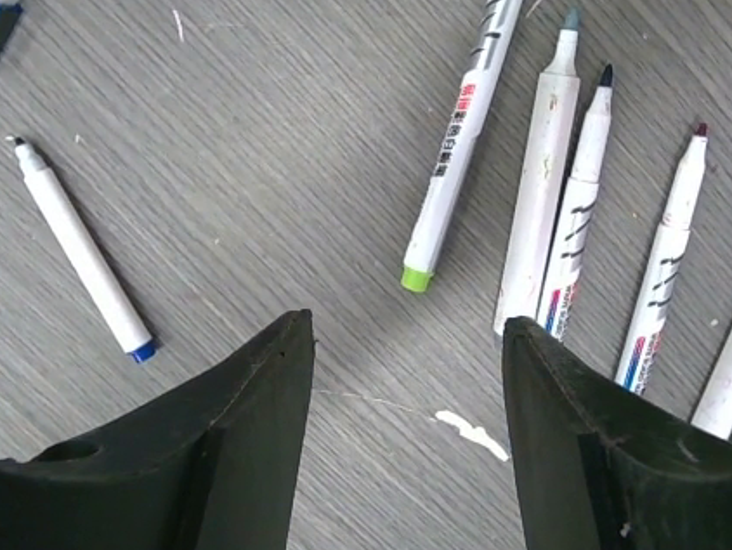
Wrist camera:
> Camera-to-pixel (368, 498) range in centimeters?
25.9 centimetres.
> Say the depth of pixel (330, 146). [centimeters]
22.2 centimetres.
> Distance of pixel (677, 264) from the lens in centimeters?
21.2 centimetres.
